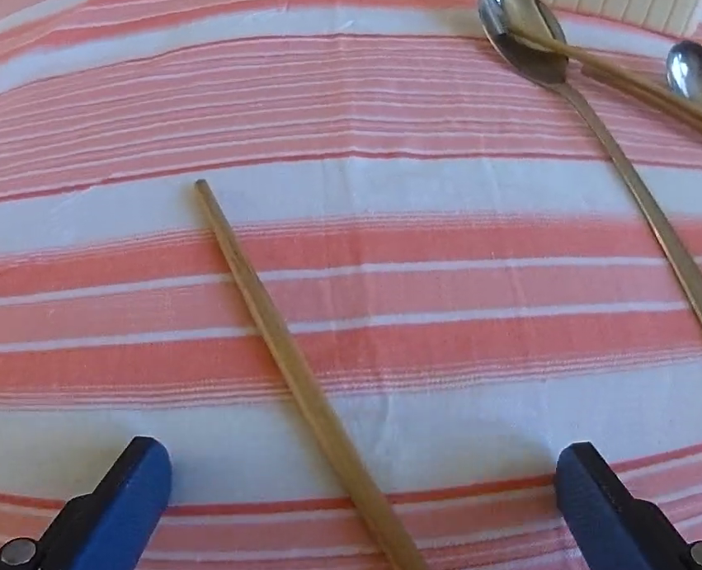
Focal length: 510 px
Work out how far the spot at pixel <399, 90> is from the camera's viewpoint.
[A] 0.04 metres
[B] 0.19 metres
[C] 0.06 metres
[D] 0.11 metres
B
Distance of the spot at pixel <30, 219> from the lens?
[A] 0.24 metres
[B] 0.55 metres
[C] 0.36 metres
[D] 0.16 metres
D
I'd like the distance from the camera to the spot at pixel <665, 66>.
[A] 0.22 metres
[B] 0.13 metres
A
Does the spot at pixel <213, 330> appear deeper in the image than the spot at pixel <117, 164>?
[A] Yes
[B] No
B
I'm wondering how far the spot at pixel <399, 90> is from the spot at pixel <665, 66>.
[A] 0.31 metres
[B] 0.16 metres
B
